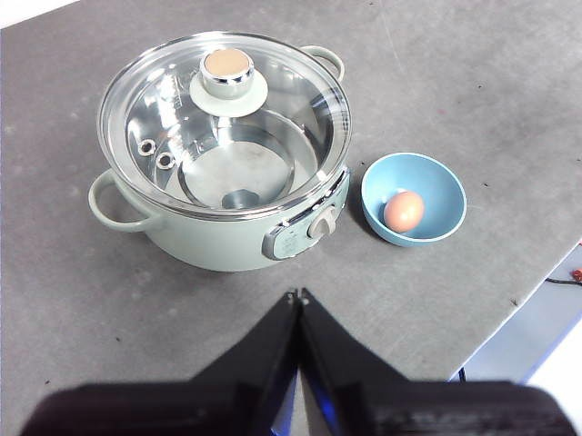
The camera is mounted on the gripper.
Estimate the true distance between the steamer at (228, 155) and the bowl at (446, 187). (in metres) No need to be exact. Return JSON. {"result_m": 0.26}
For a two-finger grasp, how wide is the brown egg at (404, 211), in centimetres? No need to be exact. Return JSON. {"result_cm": 4}
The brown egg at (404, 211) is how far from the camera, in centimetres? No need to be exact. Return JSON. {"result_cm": 47}
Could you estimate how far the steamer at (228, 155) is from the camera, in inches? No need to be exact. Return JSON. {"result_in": 20}
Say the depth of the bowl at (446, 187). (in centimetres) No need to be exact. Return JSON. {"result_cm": 49}
